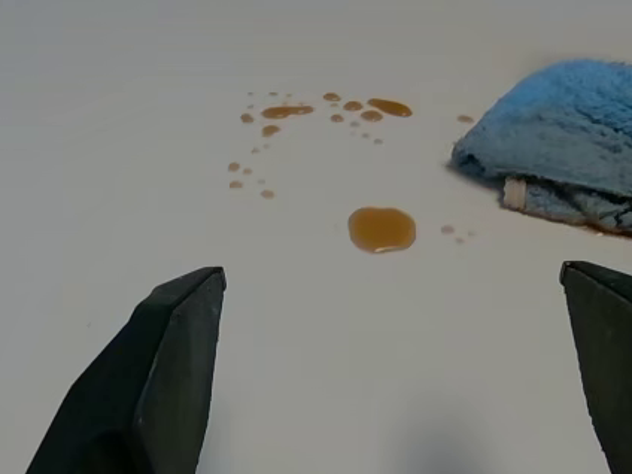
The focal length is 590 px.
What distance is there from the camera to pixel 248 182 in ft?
0.945

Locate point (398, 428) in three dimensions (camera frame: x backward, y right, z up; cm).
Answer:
(-18.2, 2.6, -6.0)

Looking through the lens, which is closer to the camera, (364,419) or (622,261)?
(364,419)

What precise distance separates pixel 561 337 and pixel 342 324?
0.269ft

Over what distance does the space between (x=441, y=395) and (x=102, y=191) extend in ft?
0.591

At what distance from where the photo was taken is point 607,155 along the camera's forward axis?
27.1cm

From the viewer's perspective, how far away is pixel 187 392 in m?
0.102

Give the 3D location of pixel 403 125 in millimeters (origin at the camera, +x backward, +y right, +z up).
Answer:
(-338, 50, 64)

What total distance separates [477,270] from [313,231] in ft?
0.237

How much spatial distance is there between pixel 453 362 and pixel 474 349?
0.011 meters

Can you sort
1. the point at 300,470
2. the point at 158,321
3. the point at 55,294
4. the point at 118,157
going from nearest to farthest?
1. the point at 158,321
2. the point at 300,470
3. the point at 55,294
4. the point at 118,157

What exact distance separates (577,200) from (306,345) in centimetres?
15.3

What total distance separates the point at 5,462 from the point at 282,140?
202mm

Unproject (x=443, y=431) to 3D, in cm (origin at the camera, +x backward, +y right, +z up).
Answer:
(-18.1, 4.0, -6.1)

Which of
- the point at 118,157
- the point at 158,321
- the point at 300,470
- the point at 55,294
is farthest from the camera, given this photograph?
the point at 118,157

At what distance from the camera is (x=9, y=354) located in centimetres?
20.3

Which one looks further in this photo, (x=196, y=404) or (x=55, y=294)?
(x=55, y=294)

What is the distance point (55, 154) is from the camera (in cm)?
30.1

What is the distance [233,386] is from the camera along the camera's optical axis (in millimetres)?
194

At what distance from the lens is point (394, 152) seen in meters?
0.314

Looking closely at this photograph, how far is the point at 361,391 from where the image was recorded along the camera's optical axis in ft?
0.634

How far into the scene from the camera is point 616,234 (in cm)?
26.4

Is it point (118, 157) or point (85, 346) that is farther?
point (118, 157)
